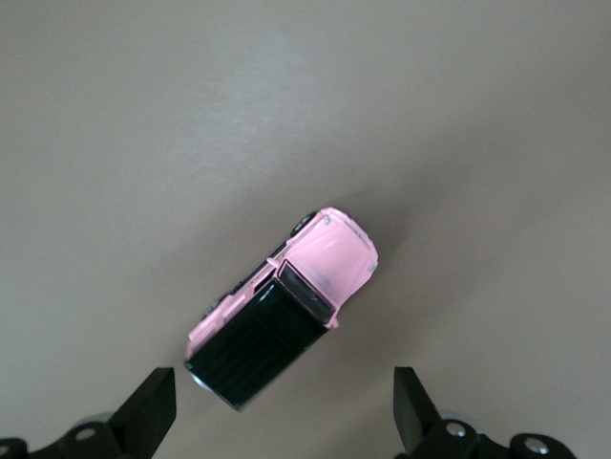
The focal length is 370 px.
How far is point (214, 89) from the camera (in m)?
0.220
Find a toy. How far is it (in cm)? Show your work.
Position in the image: (260, 327)
Edge pixels: (202, 386), (363, 230)
Size in the image = sqrt((363 - 202)^2 + (386 - 230)^2) = 224 px
True size ≈ 13.0 cm
Depth = focal length * true size / size in the image = 370 * 13.0 / 224 = 21.5 cm
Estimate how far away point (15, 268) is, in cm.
23.1
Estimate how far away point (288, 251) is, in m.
0.219
